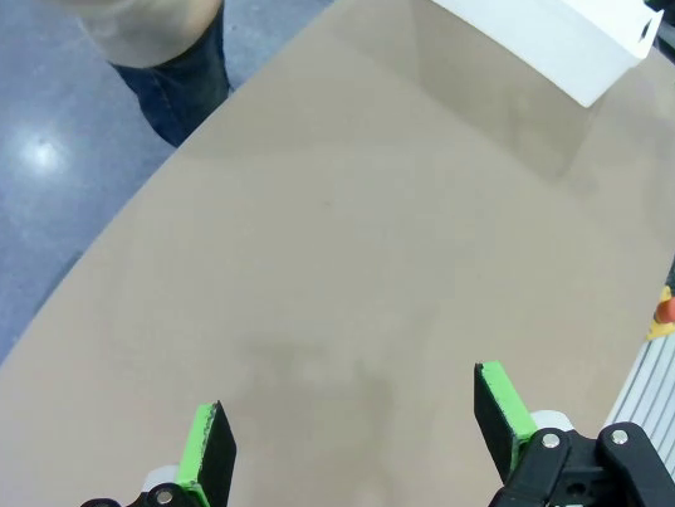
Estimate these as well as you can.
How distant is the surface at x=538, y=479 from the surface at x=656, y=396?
The actual distance between the surface at x=656, y=396 and the surface at x=538, y=479 is close to 74.7 centimetres.

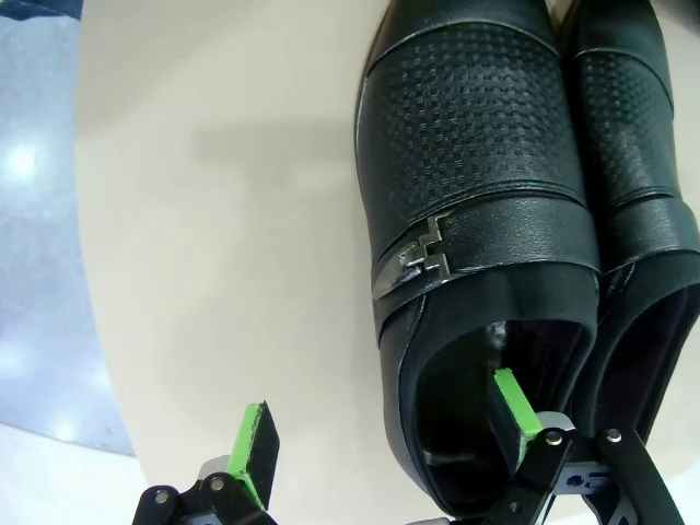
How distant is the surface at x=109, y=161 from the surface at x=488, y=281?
The actual distance between the surface at x=488, y=281 and the surface at x=109, y=161 is close to 18.8 centimetres.

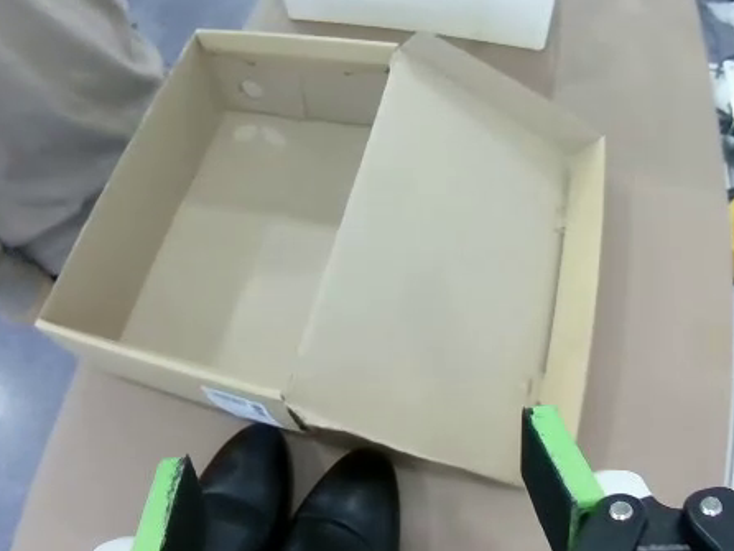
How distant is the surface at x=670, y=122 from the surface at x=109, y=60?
The actual distance between the surface at x=109, y=60 and the surface at x=670, y=122 is close to 62.0 centimetres.

